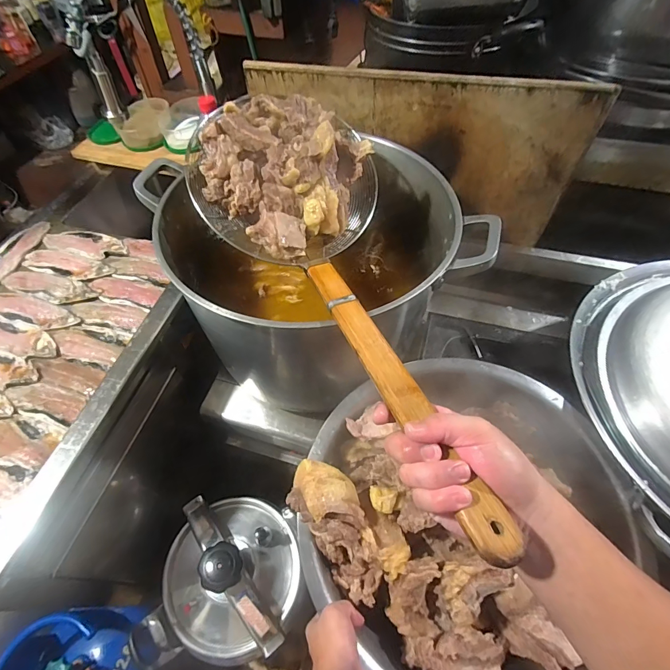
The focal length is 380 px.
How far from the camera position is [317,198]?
0.517 metres

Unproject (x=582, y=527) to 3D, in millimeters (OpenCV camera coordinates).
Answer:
(181, 142, 284)

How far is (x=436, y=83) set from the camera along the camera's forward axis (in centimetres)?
63.6

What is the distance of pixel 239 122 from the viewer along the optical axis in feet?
1.703

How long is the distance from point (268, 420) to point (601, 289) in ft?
2.178

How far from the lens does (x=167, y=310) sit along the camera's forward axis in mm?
649

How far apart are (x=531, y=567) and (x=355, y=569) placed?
31.6cm

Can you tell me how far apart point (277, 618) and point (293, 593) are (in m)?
0.047

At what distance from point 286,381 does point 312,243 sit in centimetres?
25.2

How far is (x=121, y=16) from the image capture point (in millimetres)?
1068

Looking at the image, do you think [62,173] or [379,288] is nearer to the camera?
[379,288]

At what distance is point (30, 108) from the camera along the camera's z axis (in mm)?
1775

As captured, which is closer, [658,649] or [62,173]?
[658,649]

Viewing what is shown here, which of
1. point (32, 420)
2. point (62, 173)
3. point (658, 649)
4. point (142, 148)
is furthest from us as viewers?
point (62, 173)

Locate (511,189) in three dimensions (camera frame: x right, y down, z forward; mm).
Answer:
(336, -277, 752)

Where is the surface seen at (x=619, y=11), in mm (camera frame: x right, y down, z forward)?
(460, -524, 654)

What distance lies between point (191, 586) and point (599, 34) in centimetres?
122.8

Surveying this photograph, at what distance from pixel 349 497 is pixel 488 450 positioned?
29.5 centimetres

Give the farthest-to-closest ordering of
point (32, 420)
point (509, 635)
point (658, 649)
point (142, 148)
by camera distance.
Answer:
1. point (142, 148)
2. point (32, 420)
3. point (509, 635)
4. point (658, 649)

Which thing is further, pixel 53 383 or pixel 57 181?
pixel 57 181

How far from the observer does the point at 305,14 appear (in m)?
0.906

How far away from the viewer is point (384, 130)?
715 millimetres

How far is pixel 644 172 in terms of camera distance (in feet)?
2.371
